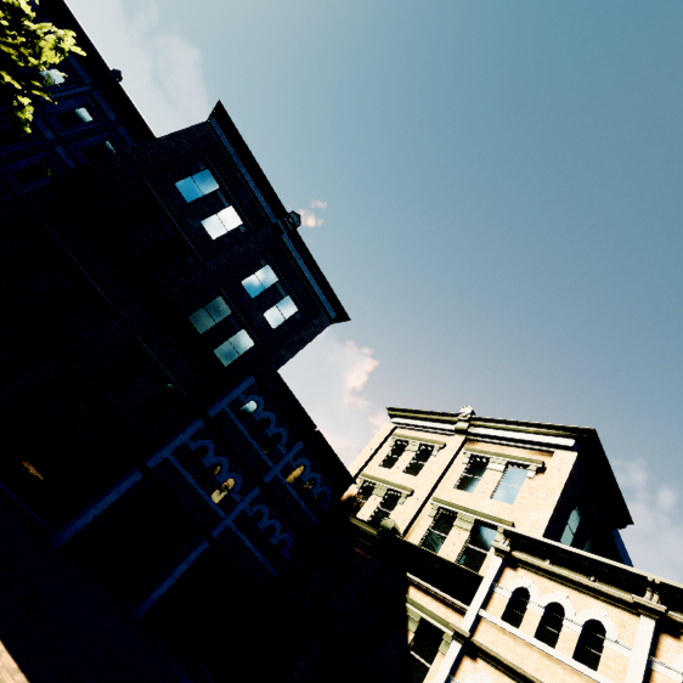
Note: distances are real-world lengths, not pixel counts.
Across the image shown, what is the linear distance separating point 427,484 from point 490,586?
19.5 ft

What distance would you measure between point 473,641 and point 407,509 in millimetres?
6329

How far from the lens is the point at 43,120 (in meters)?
17.7

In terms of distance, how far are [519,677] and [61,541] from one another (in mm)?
14418

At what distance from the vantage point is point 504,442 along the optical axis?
56.8 ft

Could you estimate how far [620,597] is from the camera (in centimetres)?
983

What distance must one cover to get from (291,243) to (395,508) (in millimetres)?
13694

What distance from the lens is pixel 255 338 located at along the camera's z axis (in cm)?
1842

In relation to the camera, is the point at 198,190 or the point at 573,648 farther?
the point at 198,190

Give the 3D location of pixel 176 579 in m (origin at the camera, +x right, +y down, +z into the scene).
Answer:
(-6.42, 9.29, 15.28)

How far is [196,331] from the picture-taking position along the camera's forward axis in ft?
53.6

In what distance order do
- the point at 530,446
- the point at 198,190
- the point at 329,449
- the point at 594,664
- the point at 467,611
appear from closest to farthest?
the point at 594,664 < the point at 467,611 < the point at 530,446 < the point at 198,190 < the point at 329,449

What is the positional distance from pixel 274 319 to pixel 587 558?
15262 mm

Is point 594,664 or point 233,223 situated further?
point 233,223

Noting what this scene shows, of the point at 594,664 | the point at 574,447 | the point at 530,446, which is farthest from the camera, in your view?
the point at 530,446

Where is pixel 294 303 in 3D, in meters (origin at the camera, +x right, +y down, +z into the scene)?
(-2.40, -1.95, 20.10)

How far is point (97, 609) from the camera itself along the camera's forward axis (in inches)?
472

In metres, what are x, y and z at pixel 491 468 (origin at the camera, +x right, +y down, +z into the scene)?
(6.51, 5.52, 16.68)

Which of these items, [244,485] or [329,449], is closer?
[244,485]

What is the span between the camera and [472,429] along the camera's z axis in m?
19.0

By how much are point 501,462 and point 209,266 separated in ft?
50.2

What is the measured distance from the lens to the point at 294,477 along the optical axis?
61.5ft

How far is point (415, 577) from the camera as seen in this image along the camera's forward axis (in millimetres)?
14149
